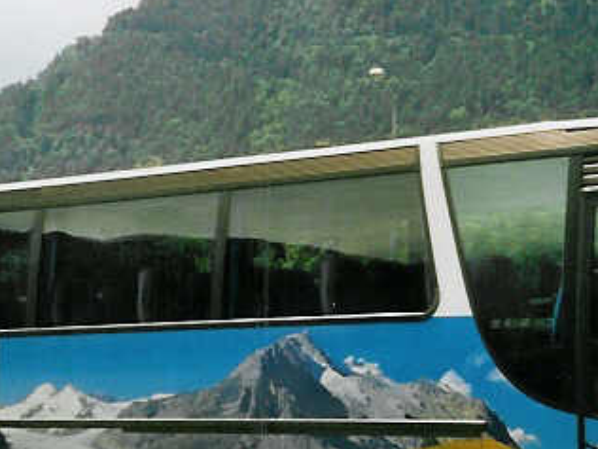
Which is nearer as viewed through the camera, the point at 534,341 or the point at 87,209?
the point at 534,341

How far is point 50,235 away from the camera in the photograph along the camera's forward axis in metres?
13.3

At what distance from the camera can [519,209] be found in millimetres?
10778

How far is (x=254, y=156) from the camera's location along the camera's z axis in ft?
40.8

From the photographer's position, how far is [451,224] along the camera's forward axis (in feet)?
36.2

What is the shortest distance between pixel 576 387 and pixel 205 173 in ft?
11.4

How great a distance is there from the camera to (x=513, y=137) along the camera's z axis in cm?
1094

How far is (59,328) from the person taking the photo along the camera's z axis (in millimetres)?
13096

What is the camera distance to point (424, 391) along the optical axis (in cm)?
1100

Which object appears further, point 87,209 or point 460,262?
point 87,209

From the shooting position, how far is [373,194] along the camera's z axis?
11556 millimetres

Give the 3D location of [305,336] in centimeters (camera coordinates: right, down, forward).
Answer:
(4, 77, 1167)

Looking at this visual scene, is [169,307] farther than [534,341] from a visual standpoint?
Yes

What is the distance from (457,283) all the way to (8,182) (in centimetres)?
458

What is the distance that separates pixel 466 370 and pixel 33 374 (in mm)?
3949

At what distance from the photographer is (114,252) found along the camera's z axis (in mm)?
12863

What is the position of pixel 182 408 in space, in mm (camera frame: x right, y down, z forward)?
(-843, 1330, 12286)

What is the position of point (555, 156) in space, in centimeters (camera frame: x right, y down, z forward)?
(159, -42, 1066)

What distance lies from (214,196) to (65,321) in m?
1.68

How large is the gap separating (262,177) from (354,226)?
0.98m

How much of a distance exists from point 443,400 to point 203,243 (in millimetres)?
2352
